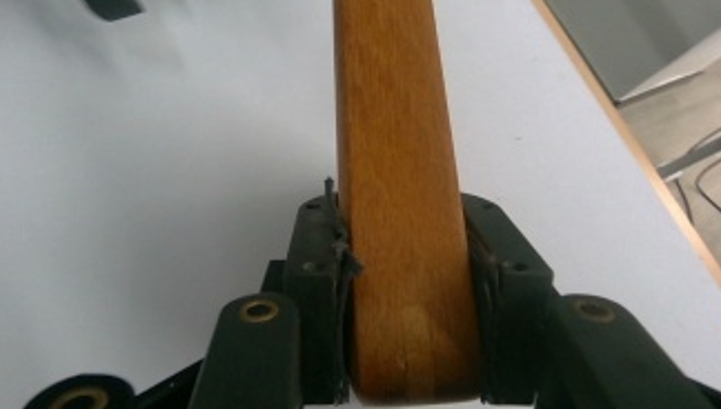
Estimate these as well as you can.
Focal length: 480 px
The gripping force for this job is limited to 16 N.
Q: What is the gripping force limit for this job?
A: 16 N
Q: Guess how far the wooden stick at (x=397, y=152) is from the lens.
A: 95mm
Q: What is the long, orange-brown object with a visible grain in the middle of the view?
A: It is a bar or handle made of wood.
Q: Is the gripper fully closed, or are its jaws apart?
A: Jaws apart, not fully closed
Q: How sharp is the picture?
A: The picture is a little soft and grainy, but the main shapes are clear.
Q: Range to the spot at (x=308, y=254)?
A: 83mm
